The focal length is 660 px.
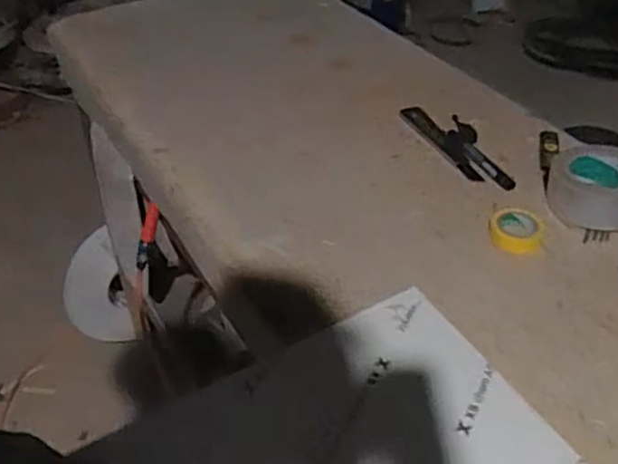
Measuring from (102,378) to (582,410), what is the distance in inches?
54.03

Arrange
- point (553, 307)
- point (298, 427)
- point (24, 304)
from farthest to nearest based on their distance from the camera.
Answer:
point (24, 304) > point (553, 307) > point (298, 427)

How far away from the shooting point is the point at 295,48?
111.3 centimetres

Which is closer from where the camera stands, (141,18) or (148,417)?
(148,417)

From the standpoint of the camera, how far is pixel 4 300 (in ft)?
6.172

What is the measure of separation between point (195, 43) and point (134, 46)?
11.4 cm

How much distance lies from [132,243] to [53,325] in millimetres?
515

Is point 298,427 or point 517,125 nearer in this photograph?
point 298,427

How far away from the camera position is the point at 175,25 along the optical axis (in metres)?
1.067

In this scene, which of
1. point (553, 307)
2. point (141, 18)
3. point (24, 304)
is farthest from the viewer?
point (24, 304)

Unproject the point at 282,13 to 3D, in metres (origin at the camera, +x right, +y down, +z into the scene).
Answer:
(-0.044, -0.364, 1.098)

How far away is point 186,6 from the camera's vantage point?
3.602 feet

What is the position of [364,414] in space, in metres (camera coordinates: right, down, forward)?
(0.047, 0.155, 0.564)

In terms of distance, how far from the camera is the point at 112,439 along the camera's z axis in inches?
21.54

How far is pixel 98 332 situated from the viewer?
1729mm

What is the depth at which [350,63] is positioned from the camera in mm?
1043

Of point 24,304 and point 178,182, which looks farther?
point 24,304

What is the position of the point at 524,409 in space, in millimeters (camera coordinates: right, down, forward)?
(183, 151, 569)

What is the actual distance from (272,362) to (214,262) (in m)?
0.190

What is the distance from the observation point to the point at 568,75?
2.635 meters

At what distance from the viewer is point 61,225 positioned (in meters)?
2.013

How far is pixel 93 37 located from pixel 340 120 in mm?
475

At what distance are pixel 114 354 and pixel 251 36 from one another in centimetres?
97.1
